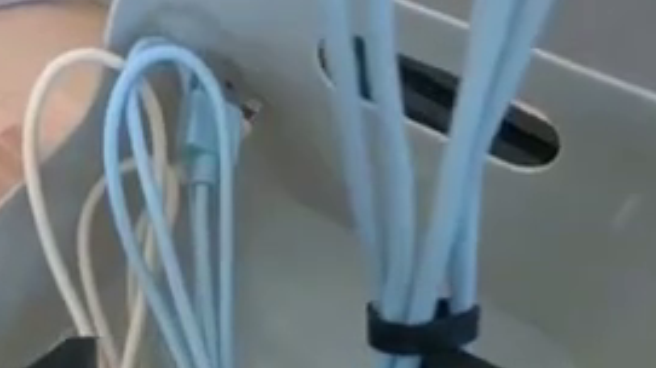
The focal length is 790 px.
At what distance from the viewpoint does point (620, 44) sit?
1.448 m

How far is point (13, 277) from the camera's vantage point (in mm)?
172

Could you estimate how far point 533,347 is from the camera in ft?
0.686

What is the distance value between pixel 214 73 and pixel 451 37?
0.195 ft

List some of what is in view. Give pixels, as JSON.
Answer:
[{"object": "cream-coloured cable", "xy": [90, 311]}]

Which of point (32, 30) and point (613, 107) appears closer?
point (613, 107)

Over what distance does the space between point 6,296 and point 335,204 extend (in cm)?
9.2

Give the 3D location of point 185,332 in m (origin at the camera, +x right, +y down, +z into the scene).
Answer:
(-0.030, 0.031, 0.163)

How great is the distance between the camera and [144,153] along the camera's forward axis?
0.579ft

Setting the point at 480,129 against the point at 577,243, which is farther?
the point at 577,243

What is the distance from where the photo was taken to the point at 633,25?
1.472 m

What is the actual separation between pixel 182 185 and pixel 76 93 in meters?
0.097

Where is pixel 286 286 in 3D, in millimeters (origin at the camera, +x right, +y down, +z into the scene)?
(-12, 28, 218)

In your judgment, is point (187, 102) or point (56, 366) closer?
point (56, 366)

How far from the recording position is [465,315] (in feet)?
0.350

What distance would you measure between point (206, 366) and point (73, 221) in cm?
4.9

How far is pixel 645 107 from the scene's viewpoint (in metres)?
0.152

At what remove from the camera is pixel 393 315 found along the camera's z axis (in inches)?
4.16
